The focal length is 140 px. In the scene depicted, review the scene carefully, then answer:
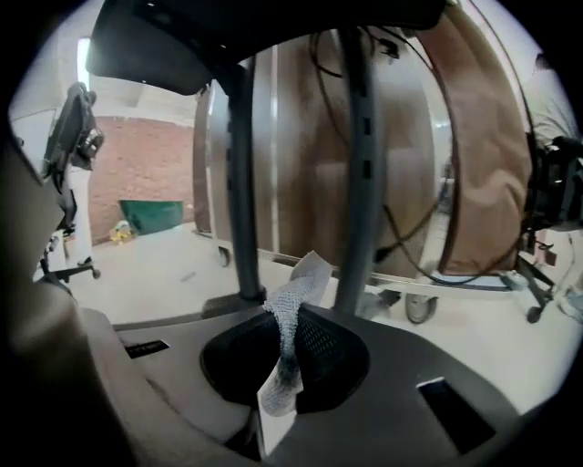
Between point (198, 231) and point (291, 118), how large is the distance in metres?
0.81

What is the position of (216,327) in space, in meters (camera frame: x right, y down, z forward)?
(-0.044, 0.057, 0.065)

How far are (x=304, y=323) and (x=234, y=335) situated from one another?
0.05m

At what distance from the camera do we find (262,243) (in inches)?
16.58

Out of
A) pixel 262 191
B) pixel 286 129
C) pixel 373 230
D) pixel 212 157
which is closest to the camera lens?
pixel 373 230

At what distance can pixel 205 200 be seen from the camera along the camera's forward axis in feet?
2.19

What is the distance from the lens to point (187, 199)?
304.8 centimetres

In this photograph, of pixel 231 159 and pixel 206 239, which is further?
pixel 206 239

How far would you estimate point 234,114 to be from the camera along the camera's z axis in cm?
17.8

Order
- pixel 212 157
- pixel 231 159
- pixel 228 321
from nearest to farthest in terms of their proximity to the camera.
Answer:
pixel 228 321, pixel 231 159, pixel 212 157

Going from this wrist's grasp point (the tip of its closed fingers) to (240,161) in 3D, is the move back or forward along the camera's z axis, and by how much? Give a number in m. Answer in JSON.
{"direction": "forward", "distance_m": 0.095}

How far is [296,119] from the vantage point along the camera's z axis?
27.2 centimetres

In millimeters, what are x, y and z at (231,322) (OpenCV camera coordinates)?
(-37, 57, 72)

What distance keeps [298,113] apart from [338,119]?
10.1 centimetres

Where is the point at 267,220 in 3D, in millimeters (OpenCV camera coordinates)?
(-68, -31, 391)

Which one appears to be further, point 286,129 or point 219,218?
point 219,218

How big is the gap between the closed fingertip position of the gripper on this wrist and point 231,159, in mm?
213

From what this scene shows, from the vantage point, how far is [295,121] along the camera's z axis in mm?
275

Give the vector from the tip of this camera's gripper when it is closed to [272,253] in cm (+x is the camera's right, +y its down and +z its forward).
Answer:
(-4.7, 1.2, 29.6)

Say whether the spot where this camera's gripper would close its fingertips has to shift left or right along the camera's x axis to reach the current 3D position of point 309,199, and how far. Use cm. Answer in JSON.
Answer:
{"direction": "right", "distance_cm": 4.9}

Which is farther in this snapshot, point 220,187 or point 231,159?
point 220,187

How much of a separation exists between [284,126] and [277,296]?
1.199 ft

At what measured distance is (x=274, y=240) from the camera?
393 mm

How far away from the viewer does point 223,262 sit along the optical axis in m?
0.67

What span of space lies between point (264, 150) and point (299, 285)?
36.1cm

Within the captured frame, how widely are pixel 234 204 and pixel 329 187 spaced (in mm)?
193

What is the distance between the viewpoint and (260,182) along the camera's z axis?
37.3 cm
